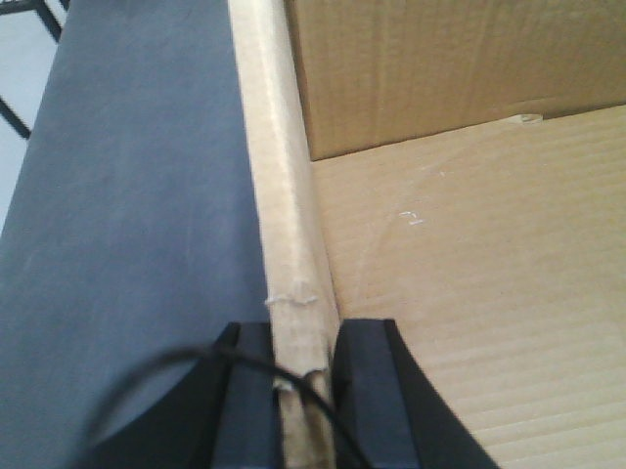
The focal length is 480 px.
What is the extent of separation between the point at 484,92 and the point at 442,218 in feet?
0.275

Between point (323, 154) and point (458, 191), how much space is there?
0.093m

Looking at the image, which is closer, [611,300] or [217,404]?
[217,404]

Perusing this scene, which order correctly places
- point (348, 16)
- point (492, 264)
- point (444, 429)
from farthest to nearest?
point (492, 264)
point (348, 16)
point (444, 429)

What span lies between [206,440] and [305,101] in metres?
0.232

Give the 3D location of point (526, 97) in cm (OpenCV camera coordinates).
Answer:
(14.4, -7.5, 31.0)

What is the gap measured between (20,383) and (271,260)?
18.63 inches

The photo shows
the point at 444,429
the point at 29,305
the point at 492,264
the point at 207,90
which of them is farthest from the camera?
the point at 207,90

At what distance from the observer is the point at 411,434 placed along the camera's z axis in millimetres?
72

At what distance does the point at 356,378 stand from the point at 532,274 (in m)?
0.238

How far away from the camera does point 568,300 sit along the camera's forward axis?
0.914ft

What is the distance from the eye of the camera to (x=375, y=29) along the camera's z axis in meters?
0.251

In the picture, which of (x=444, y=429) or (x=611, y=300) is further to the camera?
(x=611, y=300)

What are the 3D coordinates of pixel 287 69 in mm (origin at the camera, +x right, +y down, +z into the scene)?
(-4, -46, 153)

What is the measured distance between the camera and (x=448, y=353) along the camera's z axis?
26.8 centimetres

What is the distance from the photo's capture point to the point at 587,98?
317 mm

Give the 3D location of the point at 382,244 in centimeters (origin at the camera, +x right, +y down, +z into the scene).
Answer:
(5.1, 1.9, 30.3)

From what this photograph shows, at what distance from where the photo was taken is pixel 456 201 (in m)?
0.313

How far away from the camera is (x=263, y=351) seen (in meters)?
0.099

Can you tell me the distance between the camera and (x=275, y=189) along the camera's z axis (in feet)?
0.382

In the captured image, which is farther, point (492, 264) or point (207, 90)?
point (207, 90)

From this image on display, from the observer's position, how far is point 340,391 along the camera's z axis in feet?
0.294
